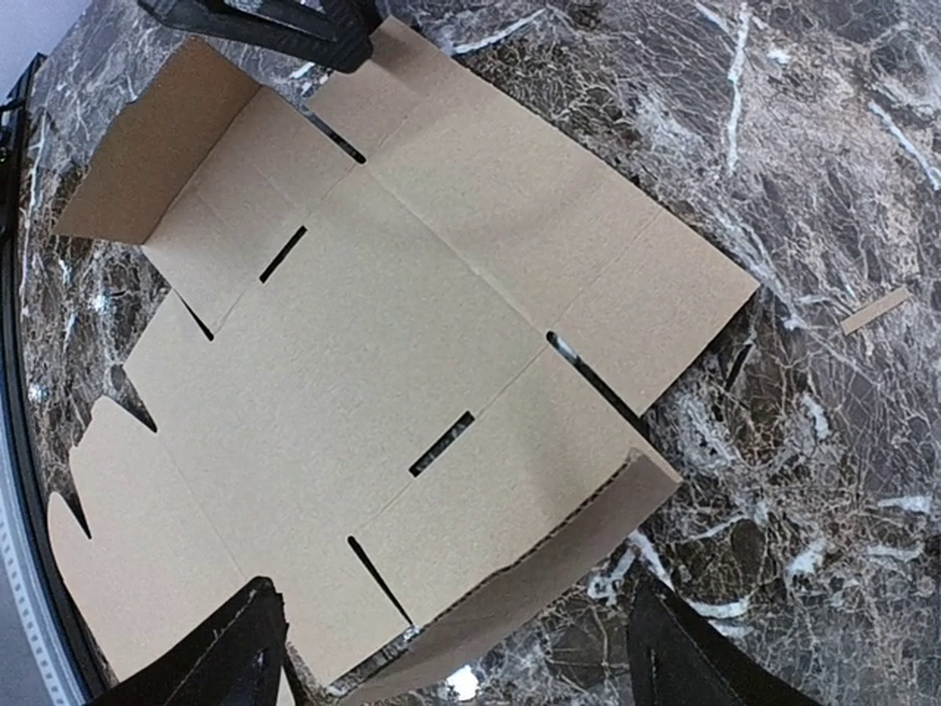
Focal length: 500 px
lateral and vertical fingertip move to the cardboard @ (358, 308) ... 0.04 metres to the left, 0.02 metres up.
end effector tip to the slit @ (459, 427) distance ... 0.08 metres.
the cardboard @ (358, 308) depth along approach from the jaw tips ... 0.11 metres.
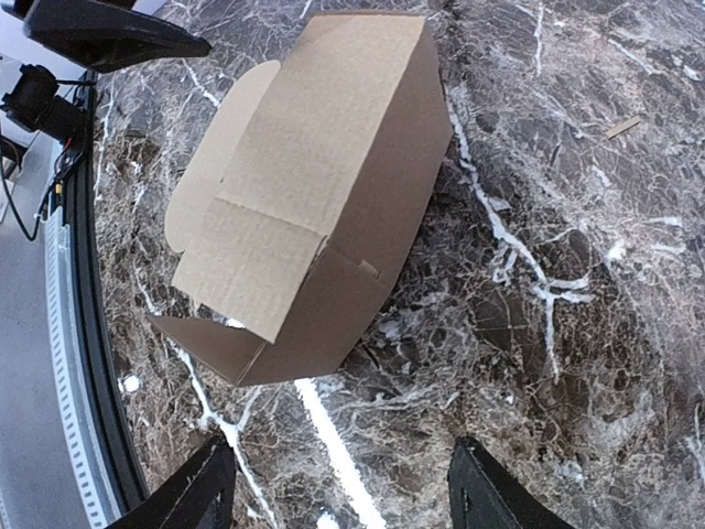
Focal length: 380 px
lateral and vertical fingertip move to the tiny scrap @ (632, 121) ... 0.18 metres to the right, 0.09 metres up.
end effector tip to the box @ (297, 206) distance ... 0.08 metres.
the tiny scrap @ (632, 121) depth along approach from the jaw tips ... 0.14 metres.
